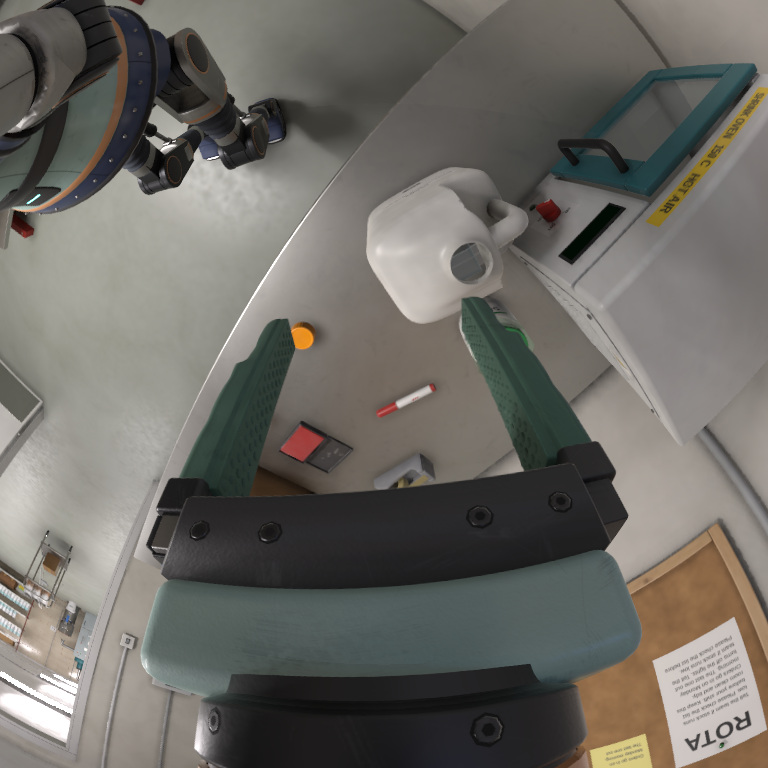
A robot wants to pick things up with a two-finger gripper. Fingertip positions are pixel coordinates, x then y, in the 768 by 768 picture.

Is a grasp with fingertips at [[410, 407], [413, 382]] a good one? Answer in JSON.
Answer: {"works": true}

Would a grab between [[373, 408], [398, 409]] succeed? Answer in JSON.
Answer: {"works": true}

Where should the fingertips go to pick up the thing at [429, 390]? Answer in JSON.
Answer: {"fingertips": [[389, 394], [420, 403]]}

